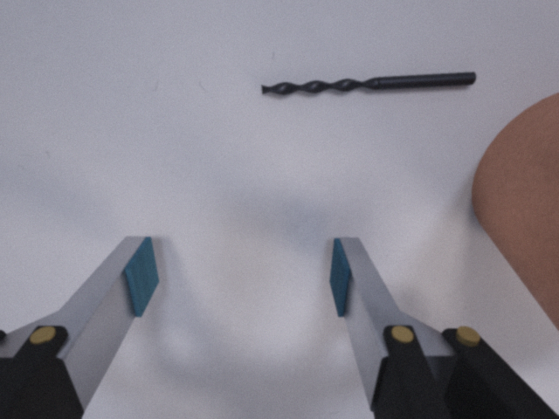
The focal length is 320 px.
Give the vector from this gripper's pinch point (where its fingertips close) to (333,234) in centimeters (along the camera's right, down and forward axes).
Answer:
(3.4, -0.9, 0.6)

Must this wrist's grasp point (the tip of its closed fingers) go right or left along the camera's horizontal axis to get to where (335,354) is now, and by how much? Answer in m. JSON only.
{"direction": "right", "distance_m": 0.040}

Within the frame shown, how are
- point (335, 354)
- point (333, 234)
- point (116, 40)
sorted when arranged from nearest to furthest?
point (116, 40), point (333, 234), point (335, 354)

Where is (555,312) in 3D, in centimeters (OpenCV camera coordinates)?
(6.4, 2.4, 7.4)

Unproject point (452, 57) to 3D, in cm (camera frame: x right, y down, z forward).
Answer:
(5.2, -4.6, 9.6)

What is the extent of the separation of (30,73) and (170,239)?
7.0cm

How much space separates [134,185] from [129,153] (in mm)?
12

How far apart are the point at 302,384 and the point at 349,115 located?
136mm

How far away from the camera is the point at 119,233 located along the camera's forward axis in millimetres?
126

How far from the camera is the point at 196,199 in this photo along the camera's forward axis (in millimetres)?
119

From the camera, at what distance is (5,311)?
14.6cm

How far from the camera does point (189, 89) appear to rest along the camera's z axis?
0.102 m

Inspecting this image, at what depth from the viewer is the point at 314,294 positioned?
0.138 metres

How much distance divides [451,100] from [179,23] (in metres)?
0.087

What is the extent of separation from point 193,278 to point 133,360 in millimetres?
63

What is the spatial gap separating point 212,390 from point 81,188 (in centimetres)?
12.1

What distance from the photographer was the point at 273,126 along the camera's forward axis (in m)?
0.106

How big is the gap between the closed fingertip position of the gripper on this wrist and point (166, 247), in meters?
0.034

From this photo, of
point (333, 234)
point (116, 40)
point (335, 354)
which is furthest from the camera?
point (335, 354)

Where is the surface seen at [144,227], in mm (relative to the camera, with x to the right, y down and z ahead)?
(-53, 7, 125)

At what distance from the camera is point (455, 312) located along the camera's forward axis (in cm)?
14.1

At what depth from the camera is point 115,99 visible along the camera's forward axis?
104mm

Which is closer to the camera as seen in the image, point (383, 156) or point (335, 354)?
point (383, 156)

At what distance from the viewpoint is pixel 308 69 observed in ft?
0.323

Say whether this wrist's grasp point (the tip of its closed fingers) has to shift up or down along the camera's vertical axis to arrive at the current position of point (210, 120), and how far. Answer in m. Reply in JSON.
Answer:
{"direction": "up", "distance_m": 0.048}

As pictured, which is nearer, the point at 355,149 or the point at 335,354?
the point at 355,149
